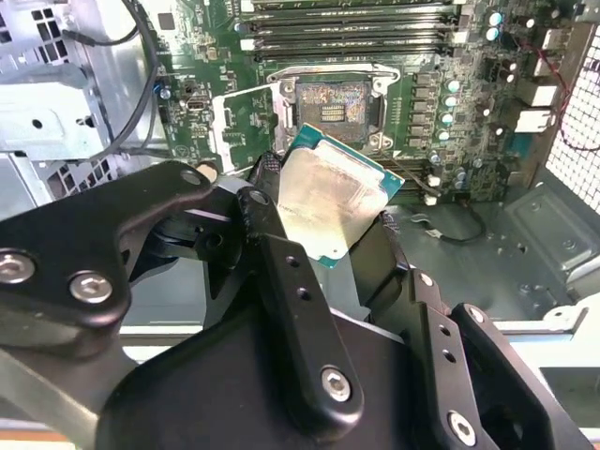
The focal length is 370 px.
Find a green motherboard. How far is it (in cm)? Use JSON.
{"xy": [426, 86], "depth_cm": 28.8}
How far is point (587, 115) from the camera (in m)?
0.242
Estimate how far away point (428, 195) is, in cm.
33.1
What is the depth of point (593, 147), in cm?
23.7
